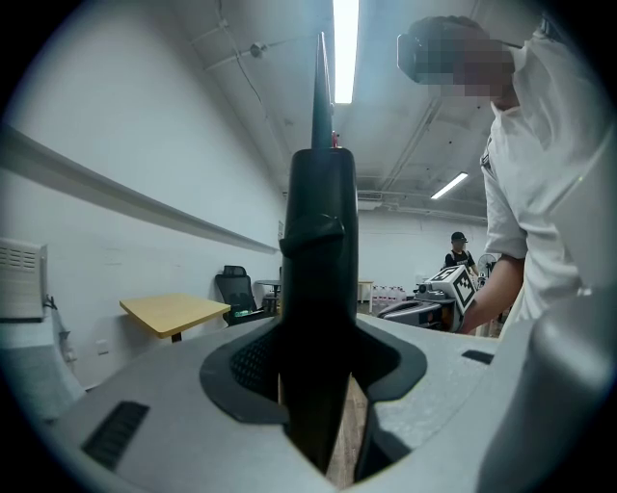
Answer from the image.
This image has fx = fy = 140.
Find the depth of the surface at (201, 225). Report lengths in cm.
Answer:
147.5 centimetres
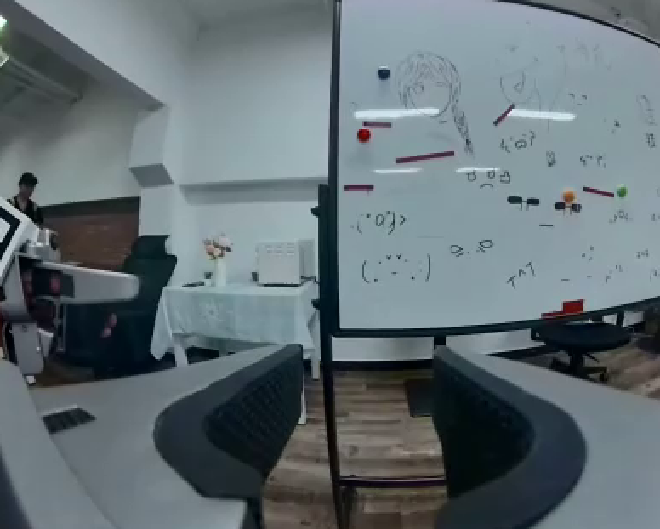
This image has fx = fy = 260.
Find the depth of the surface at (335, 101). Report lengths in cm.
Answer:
53.3 centimetres
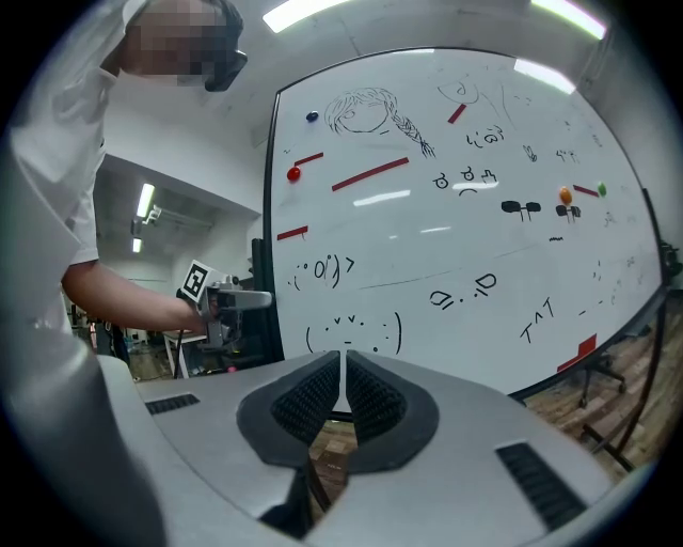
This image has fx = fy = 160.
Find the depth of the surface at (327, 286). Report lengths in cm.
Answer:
28.8 centimetres
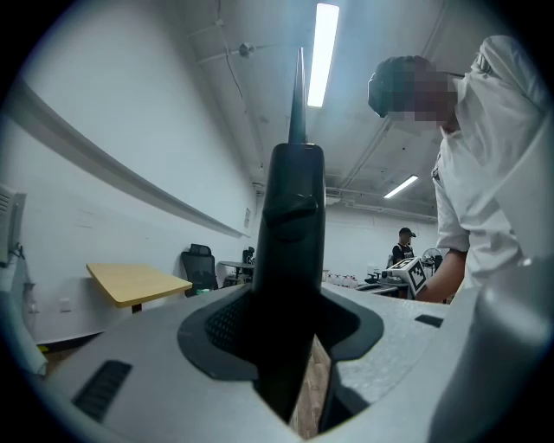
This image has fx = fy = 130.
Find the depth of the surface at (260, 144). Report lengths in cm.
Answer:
279.7 centimetres
